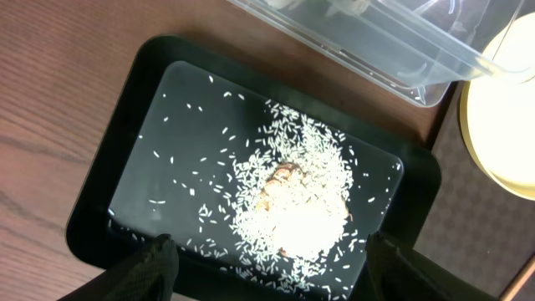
Prompt: How far is it, along the gripper's heading, from the fingertips to the black tray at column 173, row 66?
Response: ~17.6 centimetres

Prompt: If I wanted my jaws lined up with the black tray, how far would I slide sideways?
Response: left 8.4 centimetres

Prompt: In the wrist cam, what up/down offset separates the end effector's pointing axis from the black tray?
Response: up 3.4 centimetres

